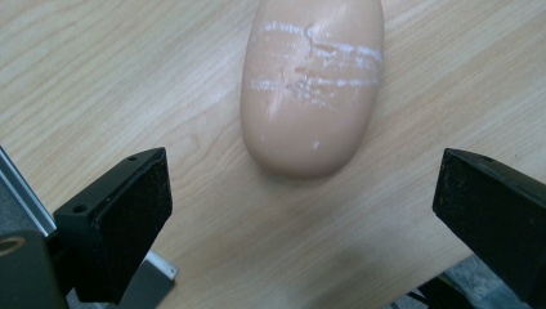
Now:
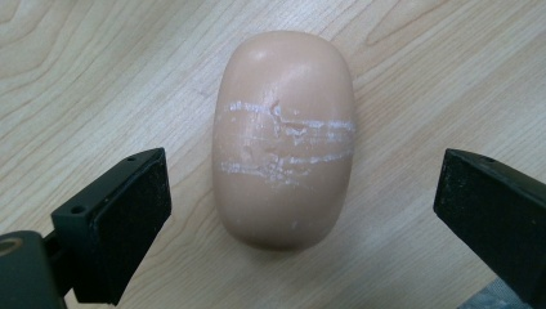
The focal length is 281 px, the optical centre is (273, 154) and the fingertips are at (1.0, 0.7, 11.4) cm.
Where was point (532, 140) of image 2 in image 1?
out of view
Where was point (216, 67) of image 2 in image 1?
[253, 2]
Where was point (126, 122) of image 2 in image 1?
[163, 48]
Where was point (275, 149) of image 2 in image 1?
[305, 69]
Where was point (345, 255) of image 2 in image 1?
[359, 195]
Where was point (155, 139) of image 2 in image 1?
[187, 68]
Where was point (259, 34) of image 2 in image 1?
out of view
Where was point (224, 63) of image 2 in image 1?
out of view
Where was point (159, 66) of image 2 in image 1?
out of view
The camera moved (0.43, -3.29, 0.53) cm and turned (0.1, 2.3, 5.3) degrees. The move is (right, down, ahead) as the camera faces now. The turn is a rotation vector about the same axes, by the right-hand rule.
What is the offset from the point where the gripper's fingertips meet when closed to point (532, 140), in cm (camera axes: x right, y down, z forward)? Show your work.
Same point in image 1: out of view, so can't triangulate
Depth ~ 13.1 cm
Right of the camera = (x - centre x) * depth / focal length = (532 - 273) * 13.1 / 281 = 12.1 cm
Down from the camera = (y - centre y) * depth / focal length = (140 - 154) * 13.1 / 281 = -0.7 cm
From the fingertips = (right, down, depth) - fingertips = (12.1, -0.7, 13.1) - (1.0, 0.7, 11.4) = (11.1, -1.4, 1.7) cm
Between the fingers? no
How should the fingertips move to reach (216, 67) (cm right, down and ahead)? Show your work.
Same point in image 1: (253, 2)
Lens distortion: small
Without the rotation = (253, 2) rotated by (-0.1, -2.3, -5.3) degrees = (228, 5)
Shift in y = 5 - 67 = -62 px
Pixels from centre = 5 - 154 = -149 px
Depth = (focal length * move down - pixels from centre * move ahead) / shift = (281 * (-3.29) - (-149) * 0.53) / (-62) = (-924.49 - (-78.97)) / (-62) = -845.52 / (-62) = 13.6 cm
Right of the camera = (x - centre x) * depth / focal length = (216 - 273) * 13.6 / 281 = -2.8 cm
Down from the camera = (y - centre y) * depth / focal length = (67 - 154) * 13.6 / 281 = -4.2 cm
From the fingertips = (right, down, depth) - fingertips = (-2.8, -4.2, 13.6) - (1.0, 0.7, 11.4) = (-3.8, -4.9, 2.2) cm
Between the fingers? no
